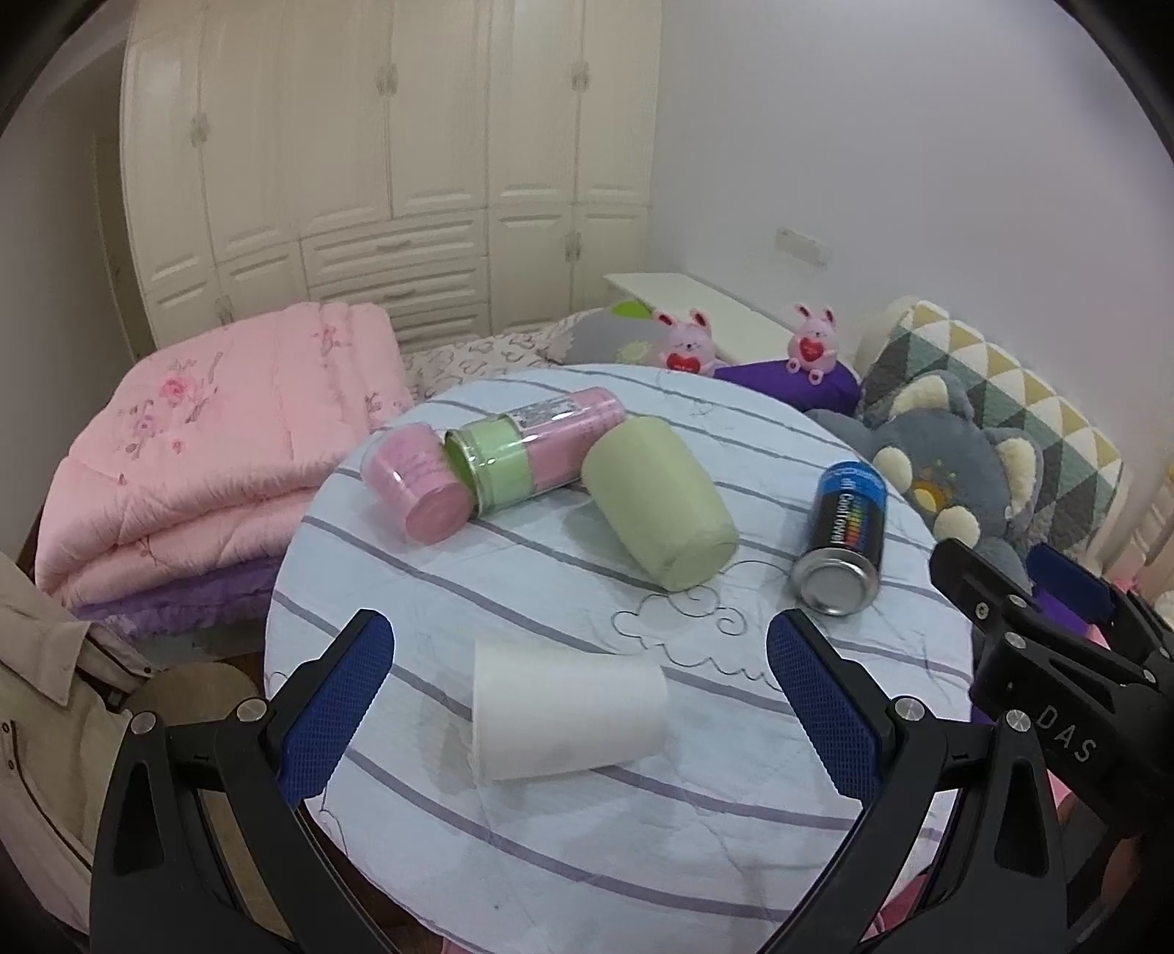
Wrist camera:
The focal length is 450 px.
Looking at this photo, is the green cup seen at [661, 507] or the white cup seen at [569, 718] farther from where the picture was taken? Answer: I think the green cup.
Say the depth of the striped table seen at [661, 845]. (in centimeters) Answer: 16.4 centimeters, roughly.
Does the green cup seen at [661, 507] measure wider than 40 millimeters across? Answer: yes
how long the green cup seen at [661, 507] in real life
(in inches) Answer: 4.7 inches or so.
